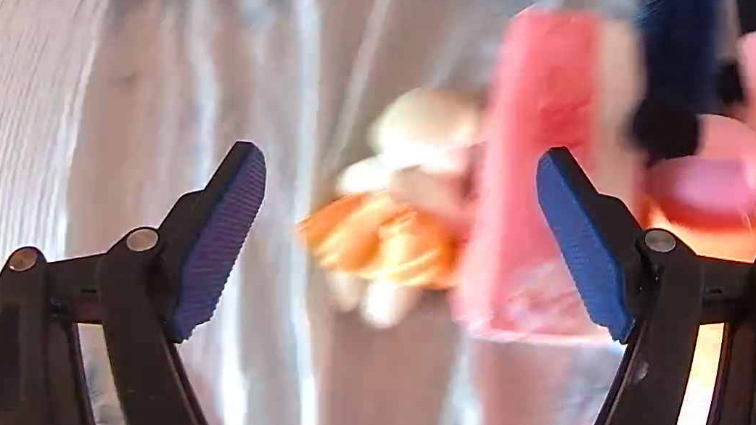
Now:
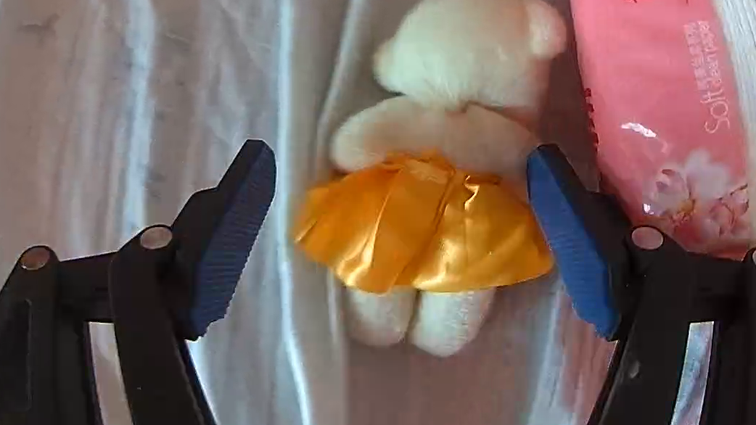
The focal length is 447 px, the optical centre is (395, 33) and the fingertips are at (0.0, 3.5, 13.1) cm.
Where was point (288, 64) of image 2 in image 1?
[309, 129]
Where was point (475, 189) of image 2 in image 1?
[412, 219]
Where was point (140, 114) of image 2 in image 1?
[206, 153]
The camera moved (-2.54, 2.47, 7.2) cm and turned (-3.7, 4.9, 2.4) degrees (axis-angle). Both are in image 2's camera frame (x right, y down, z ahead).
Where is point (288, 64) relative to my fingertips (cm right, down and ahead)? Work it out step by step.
Match in image 1: (309, 129)
Lens distortion: too large to triangulate
Depth: about 15.0 cm
Right of the camera = (x - centre x) * depth / focal length = (288 - 395) * 15.0 / 447 = -3.6 cm
Down from the camera = (y - centre y) * depth / focal length = (64 - 33) * 15.0 / 447 = 1.0 cm
From the fingertips = (right, down, depth) - fingertips = (-3.6, 1.0, 15.0) - (0.0, 3.5, 13.1) = (-3.6, -2.5, 1.9) cm
Between the fingers? no
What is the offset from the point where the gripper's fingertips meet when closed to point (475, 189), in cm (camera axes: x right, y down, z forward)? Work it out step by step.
Match in image 1: (412, 219)
Lens distortion: small
Without the rotation = (412, 219) rotated by (3.7, -4.9, -2.4) degrees = (381, 186)
Parallax in x = 381 - 475 = -94 px
Pixels from centre = 381 - 395 = -14 px
Depth = (focal length * move right - pixels from centre * move ahead) / parallax = (447 * (-2.54) - (-14) * 7.2) / (-94) = (-1135.38 - (-100.8)) / (-94) = -1034.58 / (-94) = 11.0 cm
Right of the camera: about 2.1 cm
Down from the camera: about 4.1 cm
From the fingertips = (right, down, depth) - fingertips = (2.1, 4.1, 11.0) - (0.0, 3.5, 13.1) = (2.1, 0.6, -2.1) cm
Between the fingers? maybe
